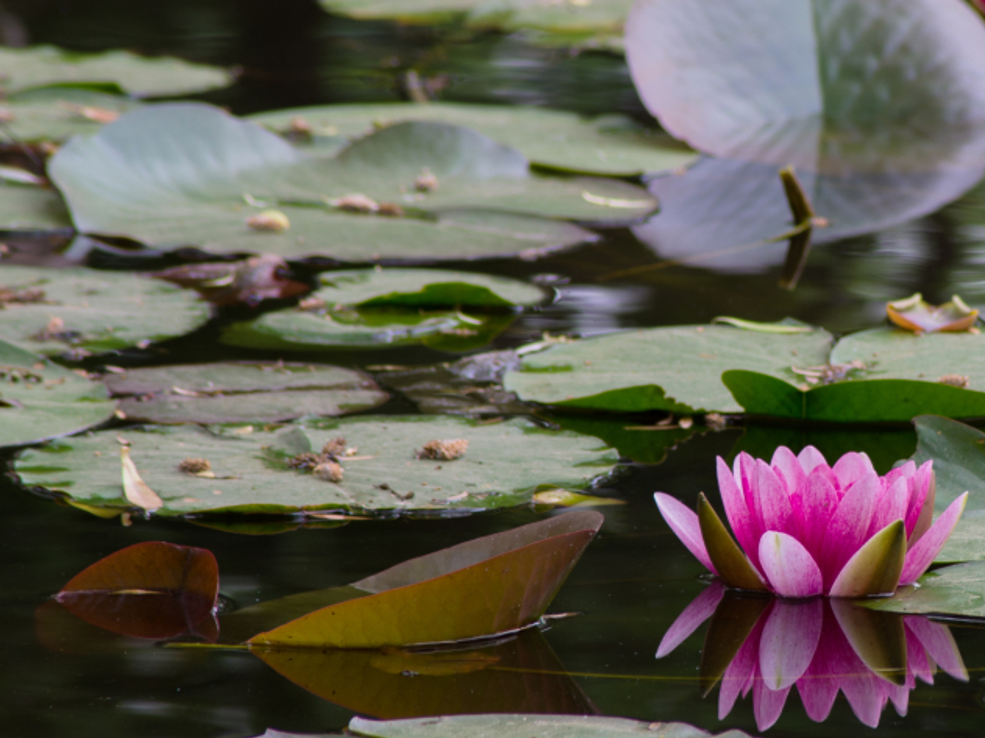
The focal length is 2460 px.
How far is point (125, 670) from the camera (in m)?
0.92
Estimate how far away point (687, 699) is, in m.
0.89
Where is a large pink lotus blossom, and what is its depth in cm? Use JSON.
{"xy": [815, 525], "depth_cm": 95.6}
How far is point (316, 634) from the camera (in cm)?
92.3
